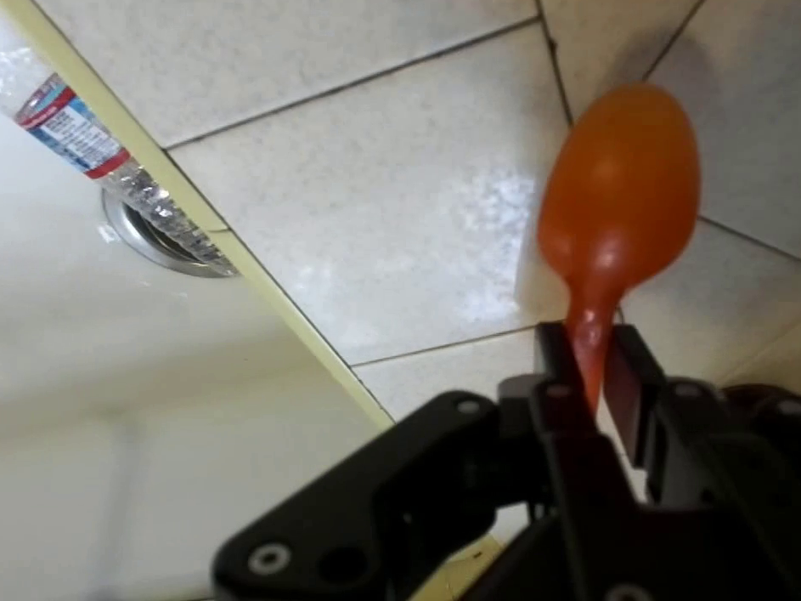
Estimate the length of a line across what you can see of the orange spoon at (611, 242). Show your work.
Real size: about 3.4 cm
Opposite edges: (541, 205), (662, 270)
Apparent size = sqrt((662 - 541)^2 + (270 - 205)^2) = 137 px
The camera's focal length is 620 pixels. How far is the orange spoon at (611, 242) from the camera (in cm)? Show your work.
Depth = focal length * real size / apparent size = 620 * 3.4 / 137 = 15.4 cm
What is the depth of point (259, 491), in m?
0.52
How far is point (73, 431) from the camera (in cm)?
60.4
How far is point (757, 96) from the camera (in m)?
0.16
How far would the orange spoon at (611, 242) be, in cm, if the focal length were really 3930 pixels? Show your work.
Depth = focal length * real size / apparent size = 3930 * 3.4 / 137 = 97.5 cm
